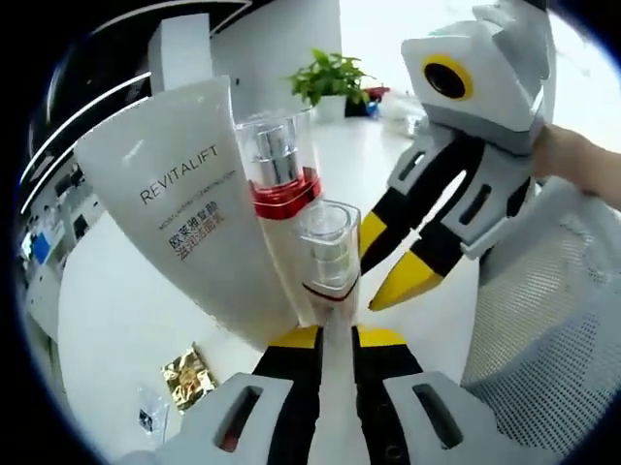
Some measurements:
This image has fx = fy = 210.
Determine the distance from the small white pump bottle near (329,254) to the gold sachet near (186,375).
(1) 19.3 cm
(2) 29.1 cm
(1) 19.3 cm
Can you tell how far the white REVITALIFT tube near (189,208) is from the camera?
(1) 10.4 cm
(2) 5.6 cm
(2) 5.6 cm
For the log: distance between the white REVITALIFT tube near (189,208) and the red collar near (282,185)?
(1) 2.4 cm
(2) 9.2 cm
(3) 4.7 cm
(3) 4.7 cm
Hey, which is nearer the camera, the red collar near (282,185) or the gold sachet near (186,375)?
(1) the red collar
(2) the gold sachet
(1) the red collar
How far away does the potted plant near (329,77) sit from the point where this was shot?
(1) 67.2 cm
(2) 118.5 cm
(1) 67.2 cm
